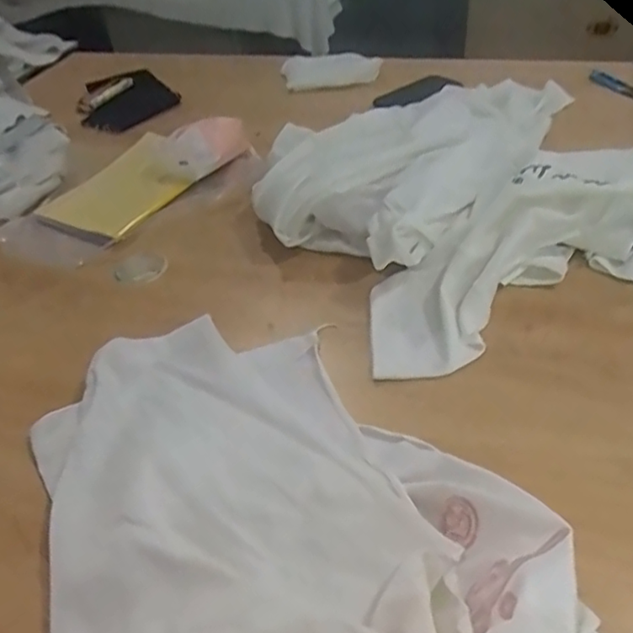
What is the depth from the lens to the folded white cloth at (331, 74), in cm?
106.0
